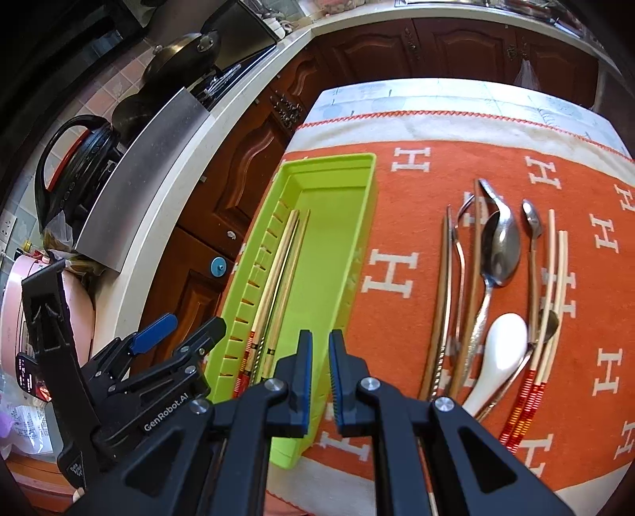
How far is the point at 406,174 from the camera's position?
0.823ft

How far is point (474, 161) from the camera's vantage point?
219mm

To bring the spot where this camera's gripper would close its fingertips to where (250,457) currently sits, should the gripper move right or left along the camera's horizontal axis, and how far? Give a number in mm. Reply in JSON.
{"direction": "left", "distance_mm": 17}

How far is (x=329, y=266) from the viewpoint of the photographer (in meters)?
0.25

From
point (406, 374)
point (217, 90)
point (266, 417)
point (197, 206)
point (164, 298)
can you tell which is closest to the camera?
point (266, 417)

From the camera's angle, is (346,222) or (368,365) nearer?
(368,365)

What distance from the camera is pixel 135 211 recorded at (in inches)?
11.52

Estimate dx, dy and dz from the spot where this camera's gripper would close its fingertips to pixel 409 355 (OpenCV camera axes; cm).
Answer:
(7.5, 3.2, 5.6)

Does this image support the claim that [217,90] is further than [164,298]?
Yes

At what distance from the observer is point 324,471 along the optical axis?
0.555 ft

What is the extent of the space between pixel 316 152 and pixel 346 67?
2.244 ft

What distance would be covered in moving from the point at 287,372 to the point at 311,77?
843 mm

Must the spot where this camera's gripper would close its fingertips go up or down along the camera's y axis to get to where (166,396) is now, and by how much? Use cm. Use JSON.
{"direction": "down", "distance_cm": 3.1}

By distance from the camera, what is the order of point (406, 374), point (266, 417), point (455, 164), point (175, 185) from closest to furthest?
point (266, 417) < point (406, 374) < point (455, 164) < point (175, 185)

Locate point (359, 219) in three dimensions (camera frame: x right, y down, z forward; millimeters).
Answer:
(35, -45, 198)

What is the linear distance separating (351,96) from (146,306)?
510 millimetres

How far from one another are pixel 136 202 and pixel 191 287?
175mm

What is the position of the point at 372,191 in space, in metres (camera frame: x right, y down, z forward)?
(0.052, -0.080, 0.222)

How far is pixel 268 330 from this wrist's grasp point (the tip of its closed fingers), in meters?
0.13

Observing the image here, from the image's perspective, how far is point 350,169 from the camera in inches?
9.78

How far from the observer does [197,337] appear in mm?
157

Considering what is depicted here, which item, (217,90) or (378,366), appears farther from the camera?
(217,90)

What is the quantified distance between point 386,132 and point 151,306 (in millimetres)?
432

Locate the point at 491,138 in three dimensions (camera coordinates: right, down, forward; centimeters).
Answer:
(22.3, -17.5, 21.8)

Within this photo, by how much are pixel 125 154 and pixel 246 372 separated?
0.37m

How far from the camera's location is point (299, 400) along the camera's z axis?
0.234 ft

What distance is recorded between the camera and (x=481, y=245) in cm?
17.6
